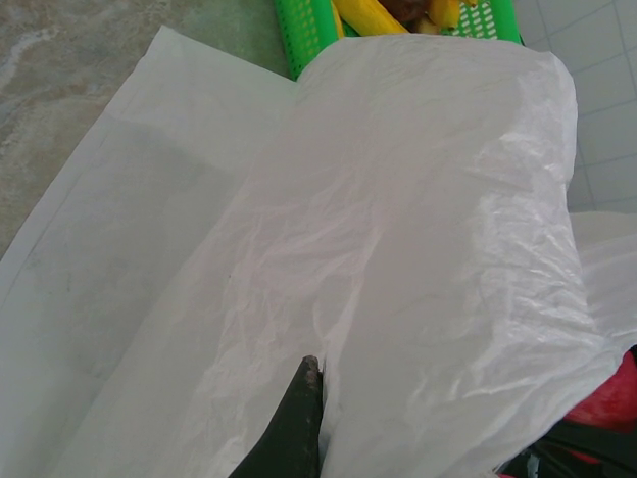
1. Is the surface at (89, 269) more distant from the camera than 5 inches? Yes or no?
yes
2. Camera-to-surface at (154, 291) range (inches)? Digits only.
10.8
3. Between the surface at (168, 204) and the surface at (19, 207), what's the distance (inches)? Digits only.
3.4
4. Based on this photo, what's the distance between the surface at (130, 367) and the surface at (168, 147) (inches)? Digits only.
6.1
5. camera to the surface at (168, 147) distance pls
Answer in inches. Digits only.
11.5
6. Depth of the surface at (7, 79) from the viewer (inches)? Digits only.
9.5
